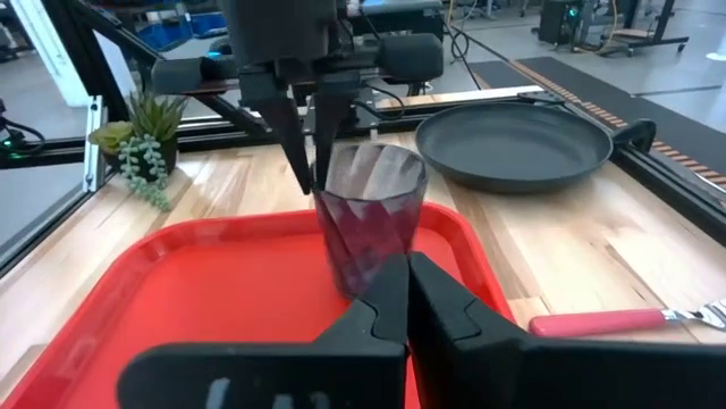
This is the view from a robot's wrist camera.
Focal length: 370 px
How far does the camera sit from the cup at [369, 216]? Answer: 24.6 cm
Estimate the extra distance from the camera to the surface at [373, 186] compared with the surface at [660, 361]. Answer: 27.5 cm
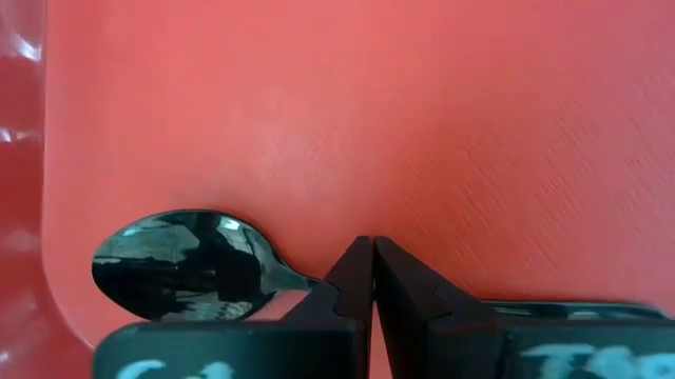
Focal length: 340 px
How far does the camera sit from the dark spoon at [186, 276]? Answer: 10.9 cm
